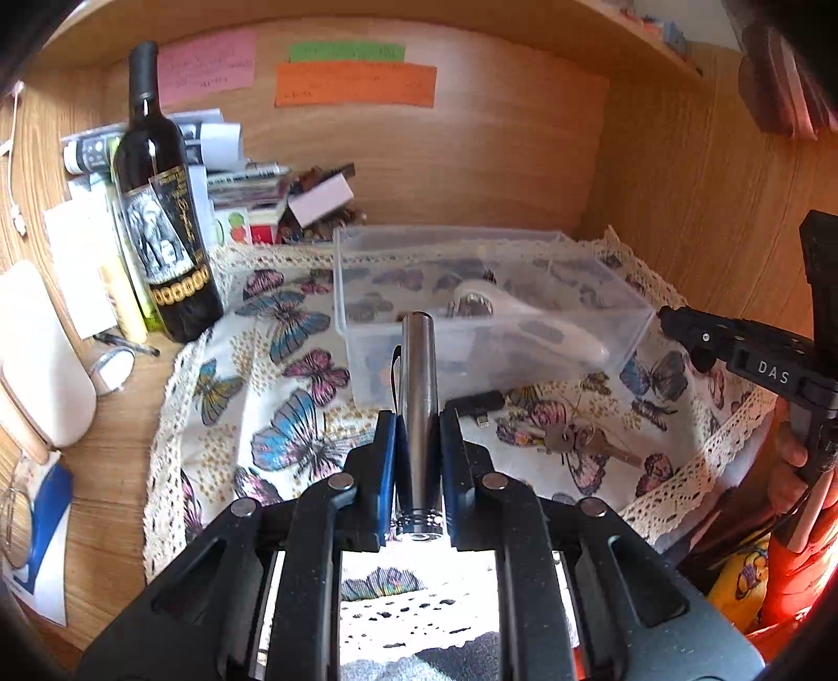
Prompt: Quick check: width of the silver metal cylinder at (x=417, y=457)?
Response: 14 mm

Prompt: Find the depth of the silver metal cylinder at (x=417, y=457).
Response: 102 mm

